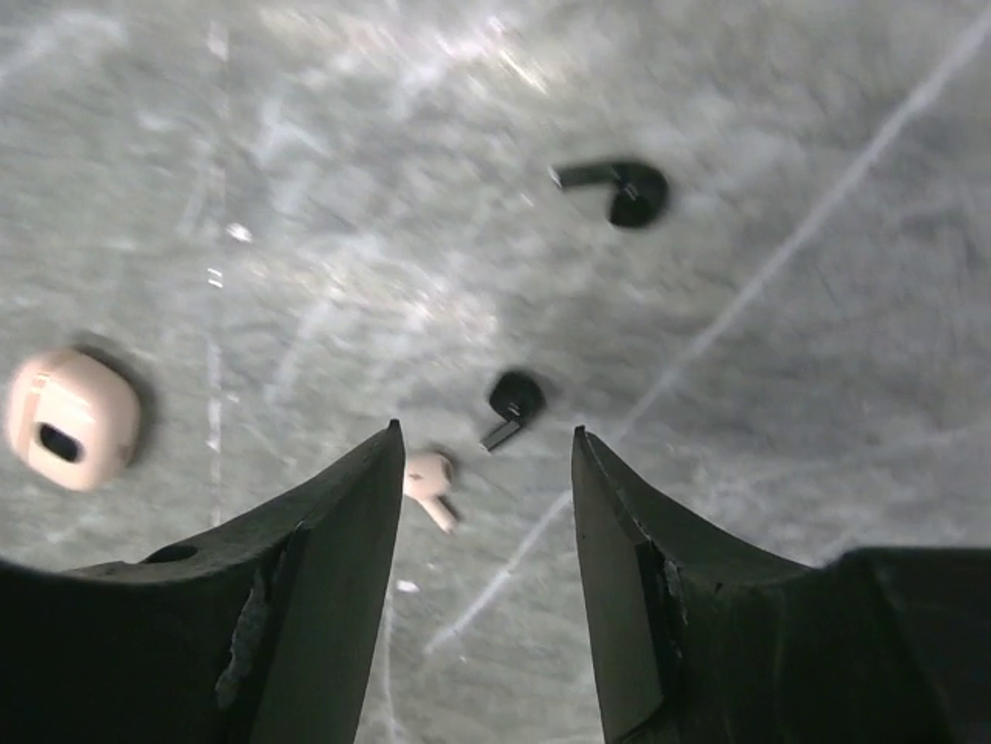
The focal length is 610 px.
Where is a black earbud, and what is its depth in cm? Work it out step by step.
Pixel: (517, 399)
Endpoints: (490, 394), (523, 427)
Apparent size = √((523 - 490)² + (427 - 394)²) = 47 px
Physical size ≈ 1.5 cm
Depth = focal length · physical size / apparent size = 610 · 1.5 / 47 = 19.5 cm
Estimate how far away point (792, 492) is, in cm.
18.7
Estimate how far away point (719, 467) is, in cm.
19.0
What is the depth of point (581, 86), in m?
0.162
